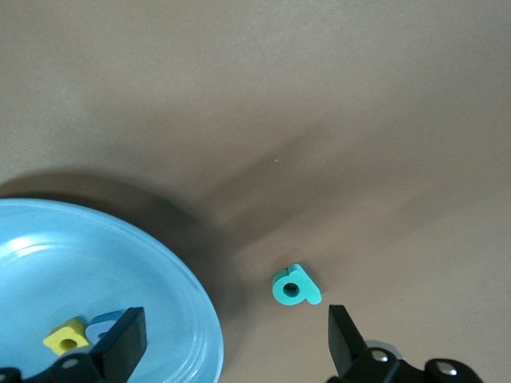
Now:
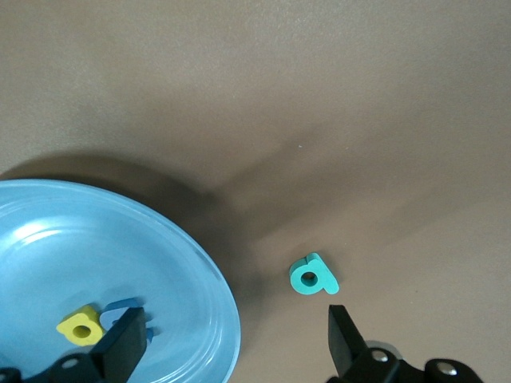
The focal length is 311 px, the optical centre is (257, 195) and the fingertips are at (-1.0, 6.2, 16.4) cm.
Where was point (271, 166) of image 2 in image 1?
[253, 178]
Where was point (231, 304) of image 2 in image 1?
[213, 315]
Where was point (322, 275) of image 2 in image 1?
[304, 285]
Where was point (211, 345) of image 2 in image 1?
[196, 355]
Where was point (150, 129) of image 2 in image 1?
[129, 147]
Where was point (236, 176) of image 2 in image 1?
[217, 190]
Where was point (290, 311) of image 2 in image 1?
[273, 322]
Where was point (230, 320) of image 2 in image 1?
[213, 331]
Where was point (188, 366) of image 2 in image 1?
[175, 377]
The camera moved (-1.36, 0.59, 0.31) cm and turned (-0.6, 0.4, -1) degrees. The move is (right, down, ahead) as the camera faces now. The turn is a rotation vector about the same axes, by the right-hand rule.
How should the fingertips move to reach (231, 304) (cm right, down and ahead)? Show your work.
In image 1: (213, 315)
Lens distortion: small
Without the rotation = (213, 315) rotated by (0.6, -0.4, 1) degrees = (209, 311)
Parallax in x = 209 - 231 = -22 px
Pixels from centre = 209 - 257 = -48 px
Depth = (focal length · move right - pixels from centre · move ahead) / parallax = (311 · (-1.36) - (-48) · 0.31) / (-22) = (-422.96 - (-14.88)) / (-22) = -408.08 / (-22) = 18.5 cm
Right of the camera = (x - centre x) · depth / focal length = (231 - 257) · 18.5 / 311 = -1.5 cm
Down from the camera = (y - centre y) · depth / focal length = (304 - 195) · 18.5 / 311 = 6.5 cm
From the fingertips = (right, down, depth) - fingertips = (-1.5, 6.5, 18.5) - (-1.0, 6.2, 16.4) = (-0.5, 0.3, 2.1) cm
If I closed now, would that point be between the fingertips? no
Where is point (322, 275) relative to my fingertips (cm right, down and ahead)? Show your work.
In image 1: (304, 285)
Lens distortion: small
Without the rotation = (304, 285) rotated by (0.6, -0.4, 1) degrees = (300, 282)
Parallax in x = 300 - 322 = -22 px
Pixels from centre = 300 - 257 = 43 px
Depth = (focal length · move right - pixels from centre · move ahead) / parallax = (311 · (-1.36) - 43 · 0.31) / (-22) = (-422.96 - 13.33) / (-22) = -436.29 / (-22) = 19.8 cm
Right of the camera = (x - centre x) · depth / focal length = (322 - 257) · 19.8 / 311 = 4.1 cm
Down from the camera = (y - centre y) · depth / focal length = (275 - 195) · 19.8 / 311 = 5.1 cm
From the fingertips = (right, down, depth) - fingertips = (4.1, 5.1, 19.8) - (-1.0, 6.2, 16.4) = (5.1, -1.1, 3.4) cm
If I closed now, would that point be between the fingertips? no
